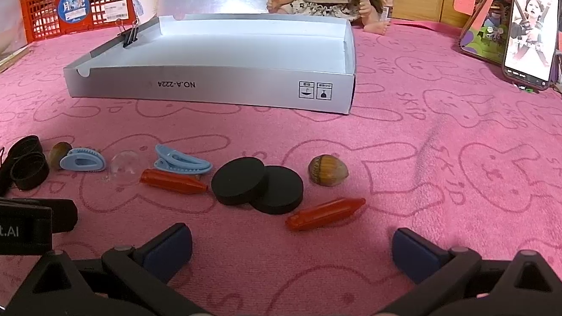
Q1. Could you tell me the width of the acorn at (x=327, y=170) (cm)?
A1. 2.4 cm

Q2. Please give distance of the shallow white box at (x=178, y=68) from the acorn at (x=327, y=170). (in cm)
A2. 15.7 cm

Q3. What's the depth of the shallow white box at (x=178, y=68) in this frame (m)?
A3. 0.250 m

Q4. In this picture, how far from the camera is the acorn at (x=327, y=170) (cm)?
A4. 18.5 cm

